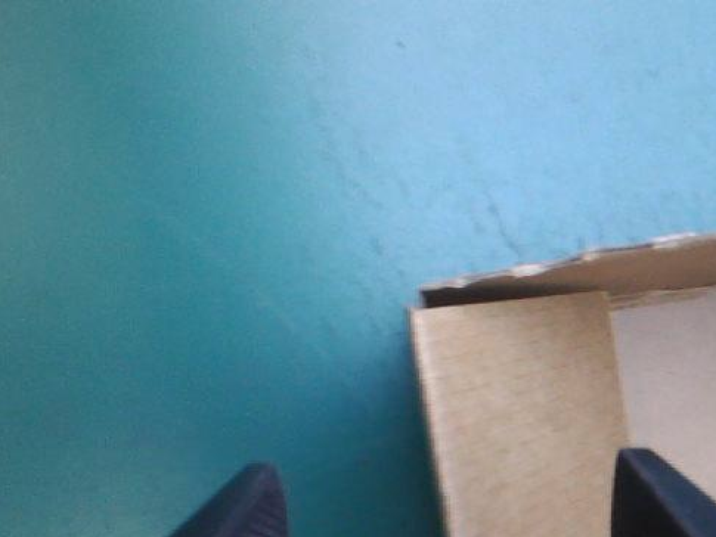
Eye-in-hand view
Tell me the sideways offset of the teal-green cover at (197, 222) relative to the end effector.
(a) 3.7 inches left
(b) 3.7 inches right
a
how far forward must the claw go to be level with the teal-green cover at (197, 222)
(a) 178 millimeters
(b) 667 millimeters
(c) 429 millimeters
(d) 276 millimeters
a
